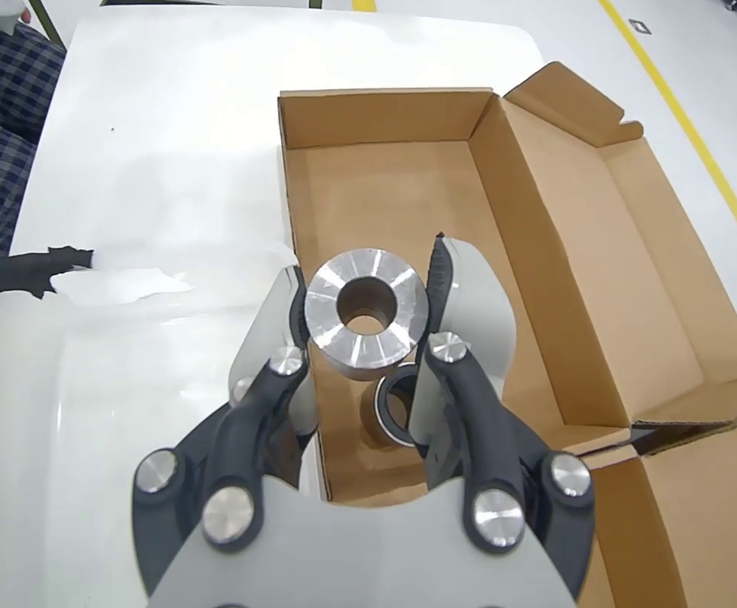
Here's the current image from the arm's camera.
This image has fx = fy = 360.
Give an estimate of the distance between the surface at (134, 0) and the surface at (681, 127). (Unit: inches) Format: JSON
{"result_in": 82.8}

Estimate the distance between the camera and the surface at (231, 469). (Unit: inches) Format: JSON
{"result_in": 2.7}

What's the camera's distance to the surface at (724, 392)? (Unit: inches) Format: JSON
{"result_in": 11.6}

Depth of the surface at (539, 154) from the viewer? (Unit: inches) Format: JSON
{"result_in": 12.6}

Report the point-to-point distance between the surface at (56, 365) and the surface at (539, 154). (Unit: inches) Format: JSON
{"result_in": 17.3}

